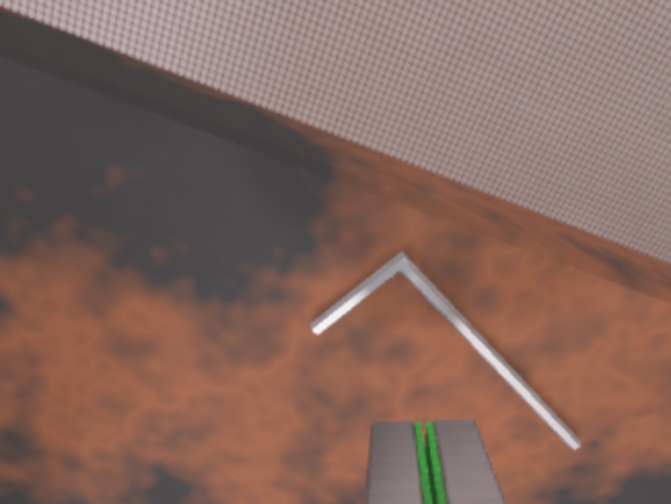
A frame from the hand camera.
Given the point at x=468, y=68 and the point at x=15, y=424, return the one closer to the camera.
point at x=15, y=424
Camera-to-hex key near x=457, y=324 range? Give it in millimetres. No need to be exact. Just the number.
139
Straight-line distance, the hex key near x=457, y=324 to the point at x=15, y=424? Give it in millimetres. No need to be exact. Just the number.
114
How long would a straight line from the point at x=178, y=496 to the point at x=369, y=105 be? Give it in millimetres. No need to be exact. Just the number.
718
